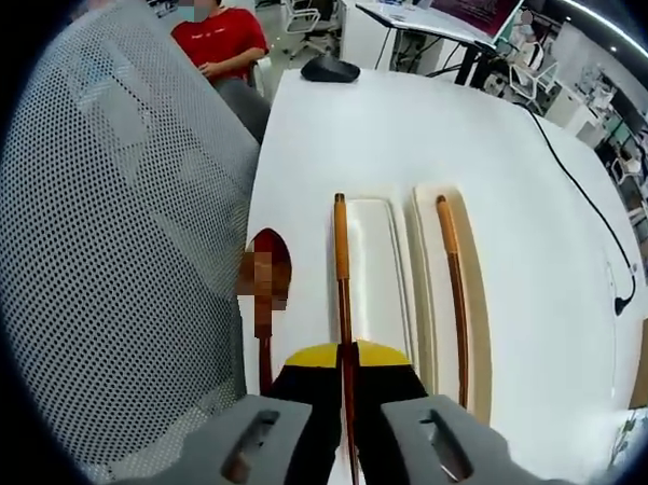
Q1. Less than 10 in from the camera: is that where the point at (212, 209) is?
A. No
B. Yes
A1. B. Yes

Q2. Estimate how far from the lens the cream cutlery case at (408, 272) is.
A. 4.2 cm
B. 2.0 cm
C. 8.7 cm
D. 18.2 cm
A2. D. 18.2 cm

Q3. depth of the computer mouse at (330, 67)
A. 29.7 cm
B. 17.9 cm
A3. A. 29.7 cm

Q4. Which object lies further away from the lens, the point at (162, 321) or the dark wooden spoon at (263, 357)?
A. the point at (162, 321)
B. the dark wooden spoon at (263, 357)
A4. B. the dark wooden spoon at (263, 357)

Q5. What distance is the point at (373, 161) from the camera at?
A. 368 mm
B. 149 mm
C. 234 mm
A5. C. 234 mm

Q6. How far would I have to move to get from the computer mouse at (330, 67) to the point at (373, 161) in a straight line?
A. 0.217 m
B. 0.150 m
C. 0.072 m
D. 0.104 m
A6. A. 0.217 m

